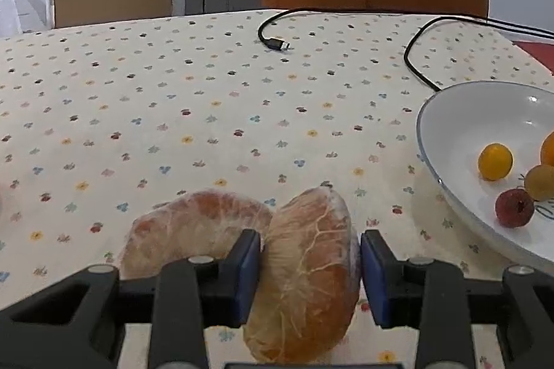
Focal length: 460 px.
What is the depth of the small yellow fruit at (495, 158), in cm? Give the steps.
Real size: about 2.6 cm
Edge pixels: (495, 142), (495, 181)
Apparent size = 181 - 142 = 39 px
Distance from the camera = focal length * real size / apparent size = 460 * 2.6 / 39 = 30.7 cm
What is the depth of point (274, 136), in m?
0.326
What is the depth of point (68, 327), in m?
0.064
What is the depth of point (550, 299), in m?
0.080
